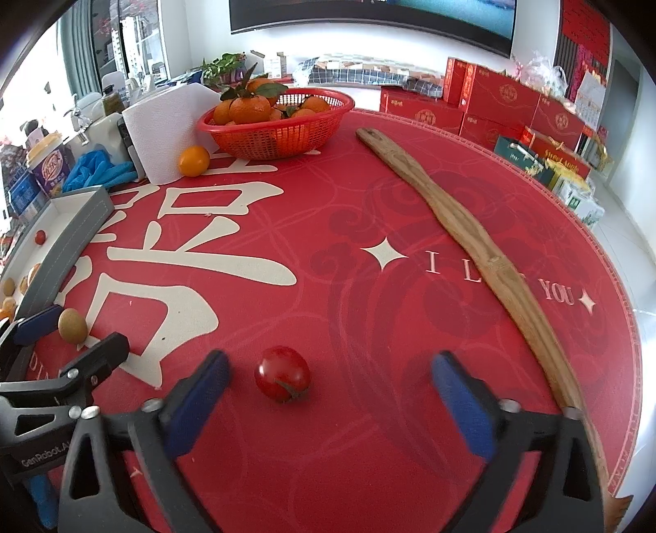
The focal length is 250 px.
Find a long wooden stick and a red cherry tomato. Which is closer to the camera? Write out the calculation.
Long wooden stick: pixel (472, 246), depth ≈ 15.2 cm
Red cherry tomato: pixel (282, 373), depth ≈ 9.6 cm
Comparison: 9.6 < 15.2
Closer to the camera: red cherry tomato
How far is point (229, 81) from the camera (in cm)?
129.8
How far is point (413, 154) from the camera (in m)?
0.244
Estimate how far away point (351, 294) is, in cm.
13.9
